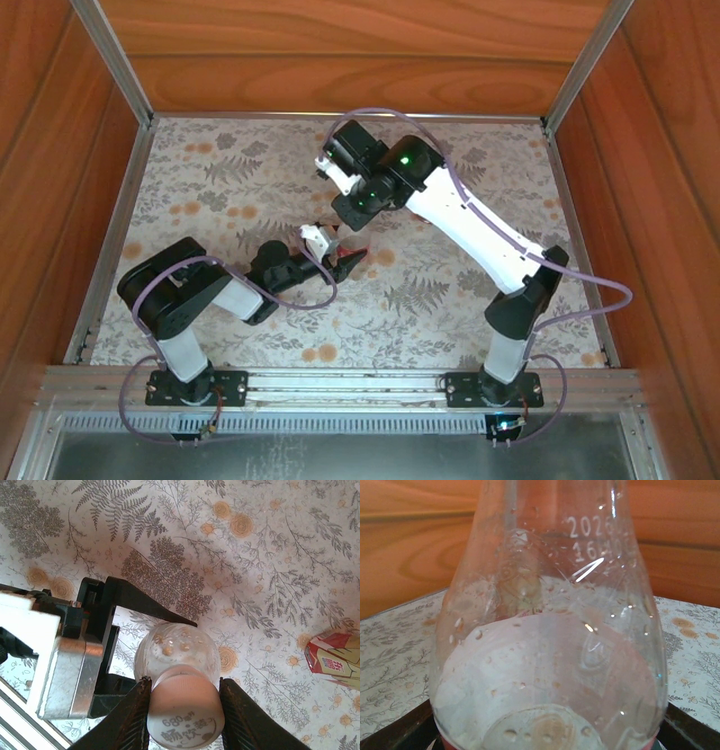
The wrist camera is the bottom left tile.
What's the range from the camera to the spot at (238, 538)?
Approx. 14.0in.
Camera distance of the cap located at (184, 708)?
Approx. 3.3in.
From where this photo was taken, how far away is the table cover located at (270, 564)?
Approx. 14.1in.
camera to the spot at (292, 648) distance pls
Approx. 14.2in.
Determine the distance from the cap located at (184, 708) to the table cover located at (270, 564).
Approx. 13.1in.
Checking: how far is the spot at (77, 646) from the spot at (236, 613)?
Approx. 11.2in.
